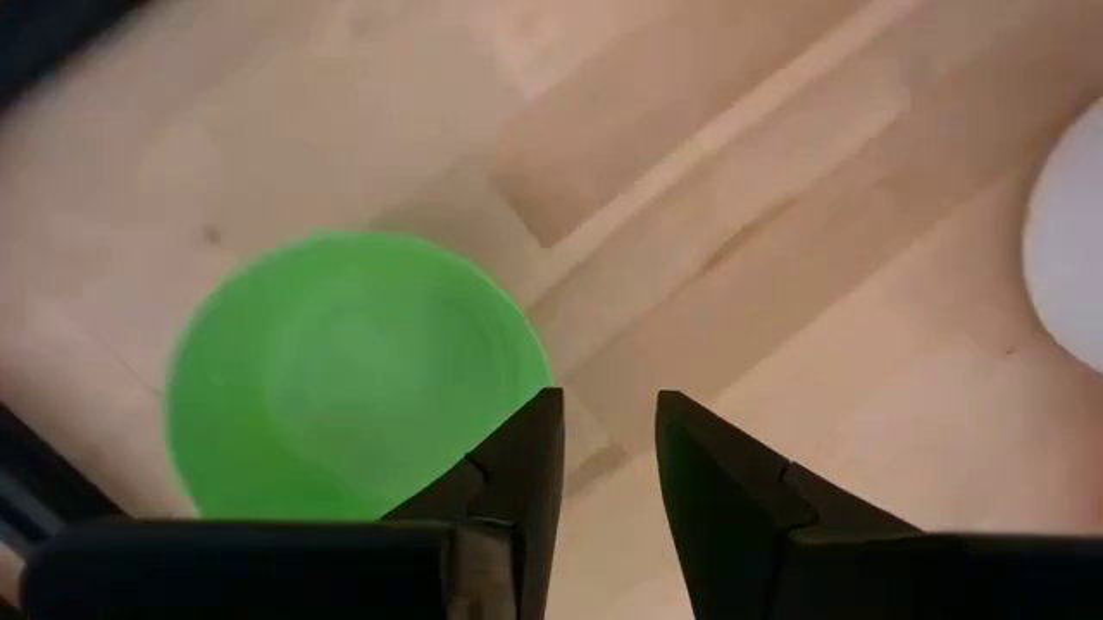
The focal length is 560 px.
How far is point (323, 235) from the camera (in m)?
0.195
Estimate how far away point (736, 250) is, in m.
0.221
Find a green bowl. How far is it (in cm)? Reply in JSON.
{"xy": [362, 360], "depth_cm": 19.3}
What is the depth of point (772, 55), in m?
0.207
